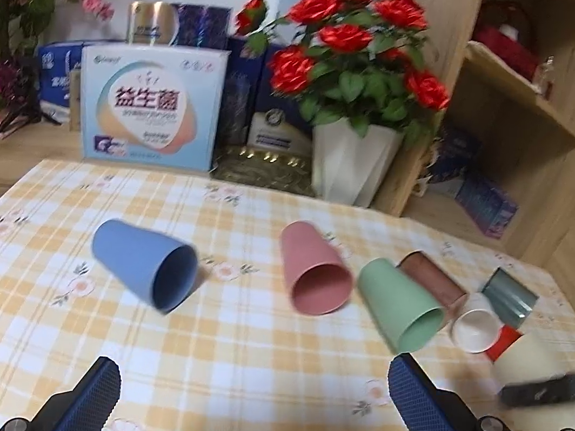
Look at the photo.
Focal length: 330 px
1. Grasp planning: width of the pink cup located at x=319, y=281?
Around 6.5 cm
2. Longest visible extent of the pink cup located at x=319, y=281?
Around 11.5 cm
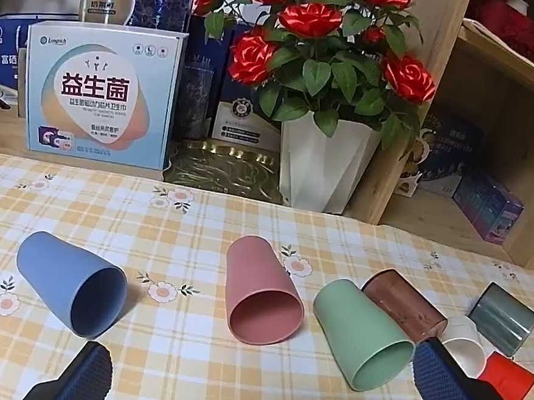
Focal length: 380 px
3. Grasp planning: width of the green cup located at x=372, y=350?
Around 6.2 cm
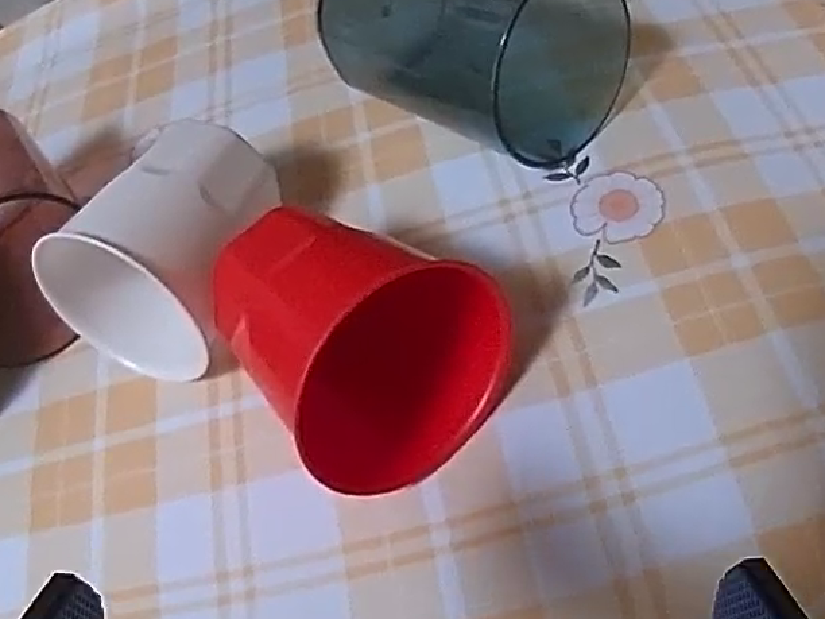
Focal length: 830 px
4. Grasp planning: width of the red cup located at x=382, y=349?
Around 8.0 cm
